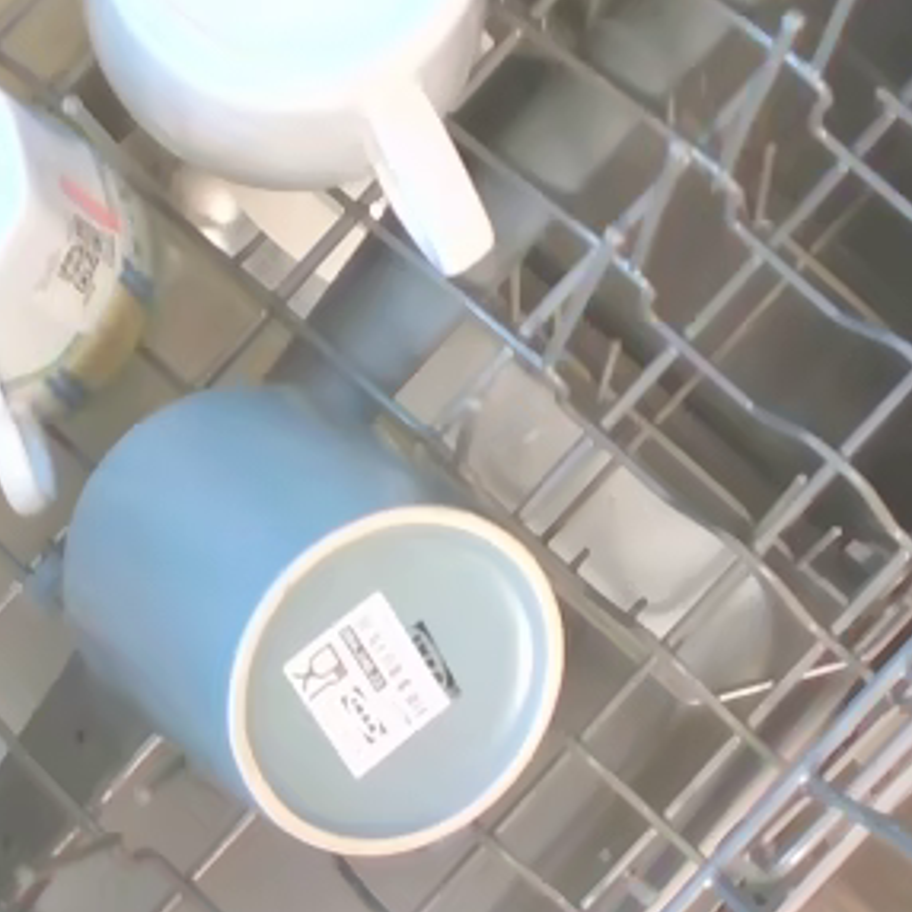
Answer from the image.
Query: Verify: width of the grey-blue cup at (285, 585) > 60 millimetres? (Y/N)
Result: Y
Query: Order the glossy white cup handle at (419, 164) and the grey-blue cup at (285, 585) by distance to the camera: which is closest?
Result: grey-blue cup
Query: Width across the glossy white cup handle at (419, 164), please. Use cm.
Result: 1.8
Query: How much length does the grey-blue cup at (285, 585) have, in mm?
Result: 114
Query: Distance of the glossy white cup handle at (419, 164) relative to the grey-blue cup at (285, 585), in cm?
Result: 11.2
